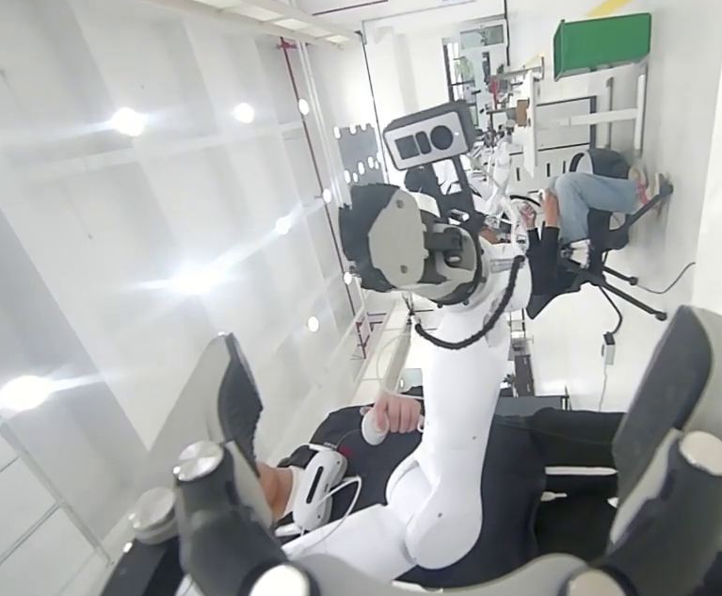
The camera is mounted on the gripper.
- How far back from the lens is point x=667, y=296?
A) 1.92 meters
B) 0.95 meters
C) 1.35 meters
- A) 1.92 meters
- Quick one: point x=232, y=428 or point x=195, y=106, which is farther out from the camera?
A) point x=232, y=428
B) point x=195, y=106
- B) point x=195, y=106
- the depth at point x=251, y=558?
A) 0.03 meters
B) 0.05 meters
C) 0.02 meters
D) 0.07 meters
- D) 0.07 meters
